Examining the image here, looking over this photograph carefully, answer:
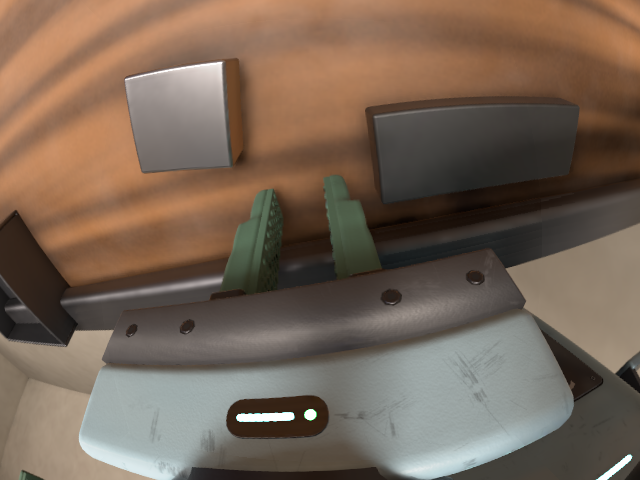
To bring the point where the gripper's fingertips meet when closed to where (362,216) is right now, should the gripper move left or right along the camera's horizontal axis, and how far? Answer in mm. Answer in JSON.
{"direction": "right", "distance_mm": 26}

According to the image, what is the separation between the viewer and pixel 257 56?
114 millimetres

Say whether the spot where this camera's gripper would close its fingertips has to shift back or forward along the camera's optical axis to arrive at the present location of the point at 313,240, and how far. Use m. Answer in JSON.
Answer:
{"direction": "forward", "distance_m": 0.029}

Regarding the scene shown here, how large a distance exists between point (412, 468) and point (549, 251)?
220mm

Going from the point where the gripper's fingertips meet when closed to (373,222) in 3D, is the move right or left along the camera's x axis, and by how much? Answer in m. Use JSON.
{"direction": "right", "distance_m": 0.044}

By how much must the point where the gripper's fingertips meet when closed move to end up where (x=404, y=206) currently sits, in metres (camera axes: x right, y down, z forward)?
(0.063, 0.001, 0.021)

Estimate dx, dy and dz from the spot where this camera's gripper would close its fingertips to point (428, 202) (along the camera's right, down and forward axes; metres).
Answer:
(0.079, -0.001, 0.020)

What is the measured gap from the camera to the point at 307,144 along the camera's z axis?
145 mm

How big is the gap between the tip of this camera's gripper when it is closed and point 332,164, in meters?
0.026

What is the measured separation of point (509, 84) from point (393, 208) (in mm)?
109

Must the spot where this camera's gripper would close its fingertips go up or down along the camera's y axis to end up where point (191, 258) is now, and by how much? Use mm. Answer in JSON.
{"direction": "down", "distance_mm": 36}

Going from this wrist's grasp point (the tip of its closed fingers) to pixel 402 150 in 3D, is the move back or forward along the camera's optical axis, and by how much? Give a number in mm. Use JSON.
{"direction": "back", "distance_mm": 22}

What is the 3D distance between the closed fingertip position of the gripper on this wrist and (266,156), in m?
0.031

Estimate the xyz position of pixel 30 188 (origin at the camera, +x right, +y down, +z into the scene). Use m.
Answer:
(-0.232, -0.041, 0.138)

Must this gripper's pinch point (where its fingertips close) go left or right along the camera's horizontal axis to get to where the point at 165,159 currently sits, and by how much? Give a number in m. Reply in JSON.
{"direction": "left", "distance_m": 0.063}

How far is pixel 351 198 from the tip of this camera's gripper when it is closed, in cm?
3.3

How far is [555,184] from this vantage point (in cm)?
16.3

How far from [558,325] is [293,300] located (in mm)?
1338

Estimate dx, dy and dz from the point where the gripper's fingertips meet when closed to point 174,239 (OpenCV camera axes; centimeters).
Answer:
(-9.1, 2.2, 2.8)

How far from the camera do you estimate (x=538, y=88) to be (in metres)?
0.121
